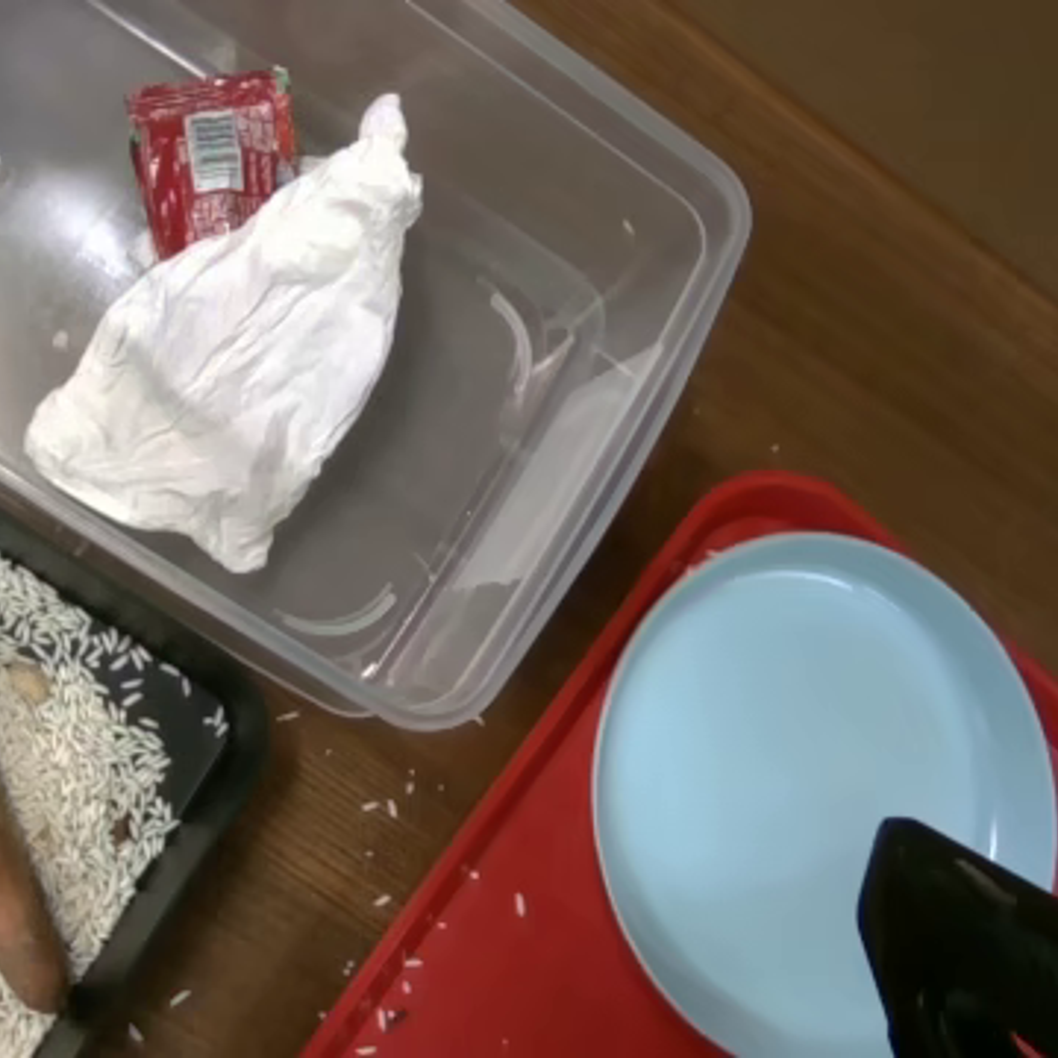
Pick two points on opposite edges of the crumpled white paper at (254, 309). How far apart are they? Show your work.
Physical span ~ 7.6 cm
Opposite edges: (173, 258), (374, 386)
Span in the image = sqrt((374 - 173)**2 + (386 - 258)**2) = 238 px
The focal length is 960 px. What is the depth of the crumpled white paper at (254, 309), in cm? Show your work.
Distance = focal length * physical span / span in the image = 960 * 7.6 / 238 = 30.7 cm
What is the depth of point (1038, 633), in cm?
39.1
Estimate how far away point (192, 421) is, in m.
0.30
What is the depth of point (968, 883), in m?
0.08
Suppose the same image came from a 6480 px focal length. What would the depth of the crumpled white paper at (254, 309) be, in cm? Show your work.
Distance = focal length * physical span / span in the image = 6480 * 7.6 / 238 = 206.9 cm
